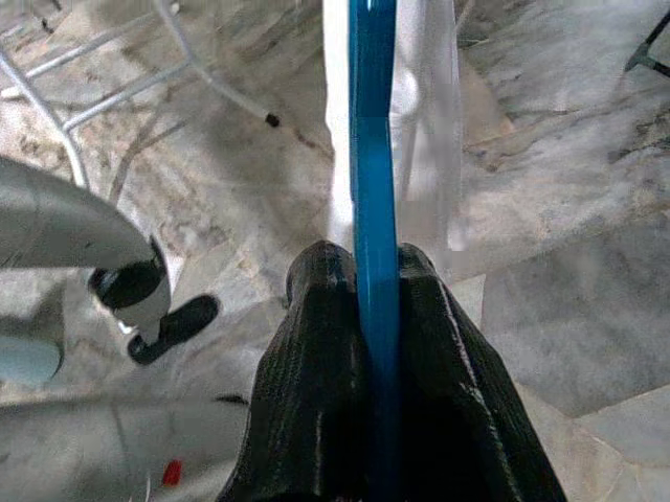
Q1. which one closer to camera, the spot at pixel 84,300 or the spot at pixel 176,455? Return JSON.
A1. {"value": "spot at pixel 176,455"}

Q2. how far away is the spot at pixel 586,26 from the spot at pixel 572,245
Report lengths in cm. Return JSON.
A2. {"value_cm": 60.6}

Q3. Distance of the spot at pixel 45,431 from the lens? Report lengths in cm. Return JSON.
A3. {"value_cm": 25.8}

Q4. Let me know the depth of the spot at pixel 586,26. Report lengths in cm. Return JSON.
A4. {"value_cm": 105.0}

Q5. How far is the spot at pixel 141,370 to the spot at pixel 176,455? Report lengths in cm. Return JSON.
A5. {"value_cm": 56.7}

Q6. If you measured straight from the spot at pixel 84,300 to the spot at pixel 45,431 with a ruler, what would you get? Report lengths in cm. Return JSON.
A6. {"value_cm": 72.0}

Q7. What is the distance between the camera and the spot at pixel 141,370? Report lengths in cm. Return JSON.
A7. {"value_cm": 81.8}

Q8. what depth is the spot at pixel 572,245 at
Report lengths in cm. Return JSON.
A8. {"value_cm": 84.4}

